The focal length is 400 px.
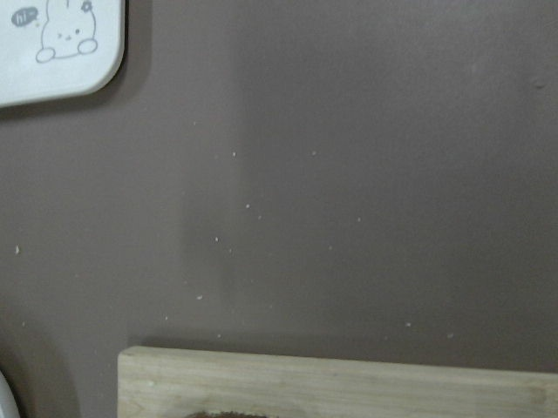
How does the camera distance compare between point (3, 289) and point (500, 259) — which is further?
point (3, 289)

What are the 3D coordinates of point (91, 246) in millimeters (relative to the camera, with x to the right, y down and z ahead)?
(-140, 29, 300)

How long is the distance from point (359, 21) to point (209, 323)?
0.218m

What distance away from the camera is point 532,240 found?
0.716 ft

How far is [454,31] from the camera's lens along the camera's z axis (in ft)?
0.782

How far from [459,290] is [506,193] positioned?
6.0 cm

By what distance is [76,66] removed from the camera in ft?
1.030

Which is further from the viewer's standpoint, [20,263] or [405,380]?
[20,263]

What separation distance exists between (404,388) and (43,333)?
0.867 ft

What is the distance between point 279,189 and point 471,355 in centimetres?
14.7

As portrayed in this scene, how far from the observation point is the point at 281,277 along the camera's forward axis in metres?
0.257

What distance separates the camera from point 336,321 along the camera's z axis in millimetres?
244

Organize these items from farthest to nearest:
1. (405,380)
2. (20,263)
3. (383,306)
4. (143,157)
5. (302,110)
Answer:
(20,263)
(143,157)
(302,110)
(383,306)
(405,380)

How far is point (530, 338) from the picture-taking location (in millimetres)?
214

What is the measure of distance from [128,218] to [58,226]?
63 millimetres

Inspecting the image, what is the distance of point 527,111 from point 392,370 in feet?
0.530

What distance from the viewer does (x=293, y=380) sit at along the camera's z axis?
0.760 ft

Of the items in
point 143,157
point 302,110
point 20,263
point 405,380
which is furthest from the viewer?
point 20,263

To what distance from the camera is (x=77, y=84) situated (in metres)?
0.312

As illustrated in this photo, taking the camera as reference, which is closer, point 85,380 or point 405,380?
point 405,380

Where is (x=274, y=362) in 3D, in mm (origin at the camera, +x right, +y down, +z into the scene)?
(-3, 92, 238)

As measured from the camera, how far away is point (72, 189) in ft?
1.012

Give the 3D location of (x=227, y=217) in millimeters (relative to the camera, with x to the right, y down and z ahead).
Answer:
(-36, 6, 270)
